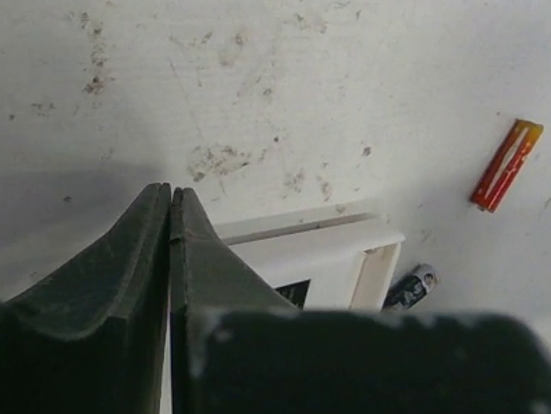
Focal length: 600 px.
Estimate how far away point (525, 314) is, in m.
0.364
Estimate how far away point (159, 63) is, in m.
0.147
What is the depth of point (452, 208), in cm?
26.0
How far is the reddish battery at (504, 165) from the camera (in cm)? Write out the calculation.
Real size ≈ 4.3 cm
Opposite edges: (479, 208), (531, 122)
Size in the image = sqrt((531 - 479)^2 + (208 - 122)^2) = 100 px
Depth = focal length * real size / size in the image = 600 * 4.3 / 100 = 25.8 cm
